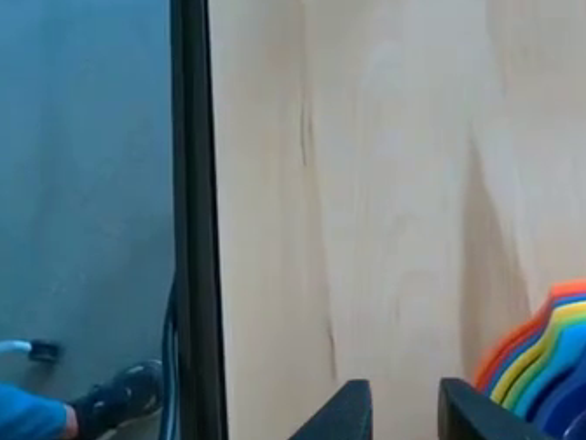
Exercise: find the lateral displacement from the fingertips to the black frame rail at [189, 252]. Answer: Left: 9.1 centimeters
Give the along-axis distance from the fingertip plane to the black frame rail at [189, 252]. Answer: 16.7 centimeters
